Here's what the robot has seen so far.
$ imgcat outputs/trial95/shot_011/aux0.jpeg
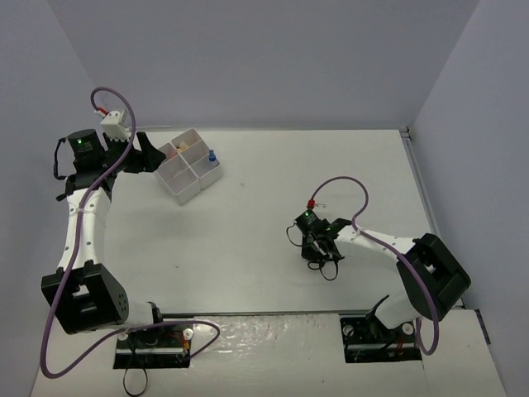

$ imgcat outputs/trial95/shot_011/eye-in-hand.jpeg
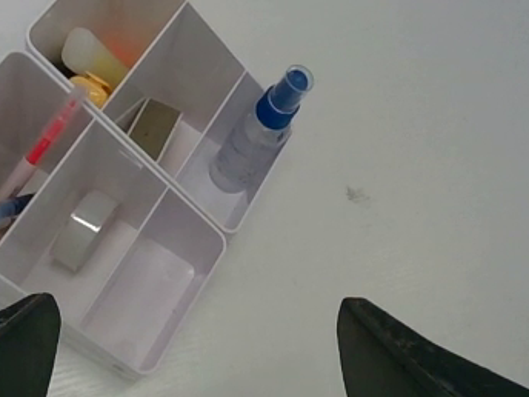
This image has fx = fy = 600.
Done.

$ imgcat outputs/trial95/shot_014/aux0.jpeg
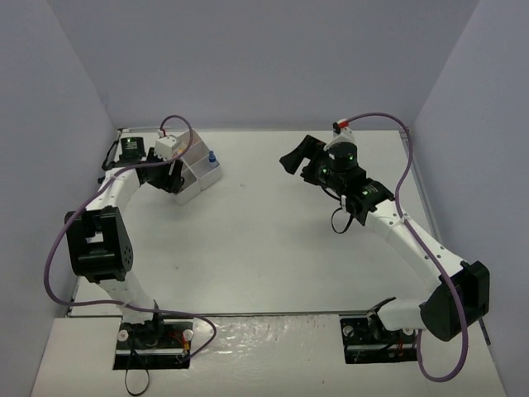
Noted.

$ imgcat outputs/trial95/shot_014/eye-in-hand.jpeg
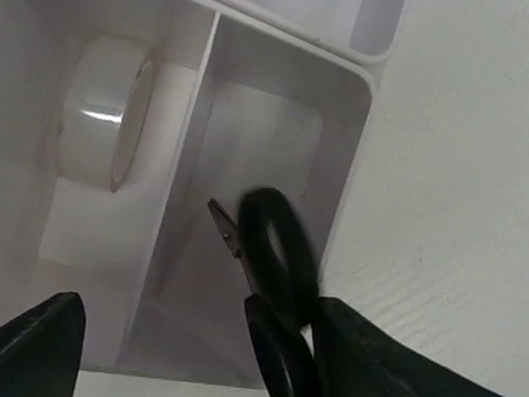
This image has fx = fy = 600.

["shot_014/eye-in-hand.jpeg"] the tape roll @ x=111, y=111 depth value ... 18 cm
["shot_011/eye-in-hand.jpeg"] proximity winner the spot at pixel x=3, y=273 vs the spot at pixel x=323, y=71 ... the spot at pixel x=3, y=273
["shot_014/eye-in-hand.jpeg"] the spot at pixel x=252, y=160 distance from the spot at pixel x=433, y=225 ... 8 cm
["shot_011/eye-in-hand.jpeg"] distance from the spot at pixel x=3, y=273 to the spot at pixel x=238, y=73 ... 19 cm
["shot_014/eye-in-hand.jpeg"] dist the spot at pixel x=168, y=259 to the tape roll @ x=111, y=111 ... 7 cm
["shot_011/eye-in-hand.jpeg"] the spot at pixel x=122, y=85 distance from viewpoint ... 32 cm
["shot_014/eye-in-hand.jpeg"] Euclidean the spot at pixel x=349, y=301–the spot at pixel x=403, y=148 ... 6 cm
